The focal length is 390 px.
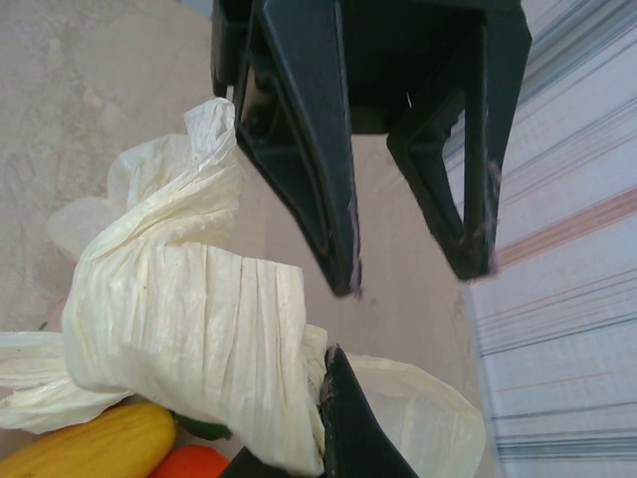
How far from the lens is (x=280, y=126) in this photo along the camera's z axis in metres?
0.142

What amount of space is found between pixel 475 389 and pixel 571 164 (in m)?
0.354

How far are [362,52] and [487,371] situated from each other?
0.566 metres

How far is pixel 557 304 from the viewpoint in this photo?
0.522m

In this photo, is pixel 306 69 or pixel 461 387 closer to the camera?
pixel 306 69

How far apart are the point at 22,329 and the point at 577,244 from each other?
621mm

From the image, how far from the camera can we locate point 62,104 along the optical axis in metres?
0.377

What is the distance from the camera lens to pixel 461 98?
0.126m

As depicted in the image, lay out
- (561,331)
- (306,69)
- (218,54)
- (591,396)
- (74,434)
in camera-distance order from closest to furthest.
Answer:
1. (306,69)
2. (218,54)
3. (74,434)
4. (591,396)
5. (561,331)

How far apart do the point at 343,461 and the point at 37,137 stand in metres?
0.406

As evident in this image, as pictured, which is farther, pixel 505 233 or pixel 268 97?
pixel 505 233

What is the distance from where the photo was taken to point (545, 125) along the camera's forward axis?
0.630 m

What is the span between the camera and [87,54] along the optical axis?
1.368ft

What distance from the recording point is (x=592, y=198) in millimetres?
530

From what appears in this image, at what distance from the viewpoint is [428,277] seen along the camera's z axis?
57.5 centimetres

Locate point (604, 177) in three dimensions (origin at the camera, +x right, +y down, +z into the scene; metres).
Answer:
(0.390, -0.079, 0.525)

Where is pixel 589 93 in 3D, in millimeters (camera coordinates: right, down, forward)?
(411, -216, 584)

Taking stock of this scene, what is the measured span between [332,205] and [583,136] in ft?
2.049

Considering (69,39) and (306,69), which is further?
(69,39)

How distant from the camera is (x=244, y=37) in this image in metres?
0.121

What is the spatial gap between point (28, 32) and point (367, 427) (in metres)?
0.500

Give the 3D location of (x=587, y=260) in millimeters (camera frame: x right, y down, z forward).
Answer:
(356, 31, 509)

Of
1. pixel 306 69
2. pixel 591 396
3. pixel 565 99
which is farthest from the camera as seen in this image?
pixel 565 99
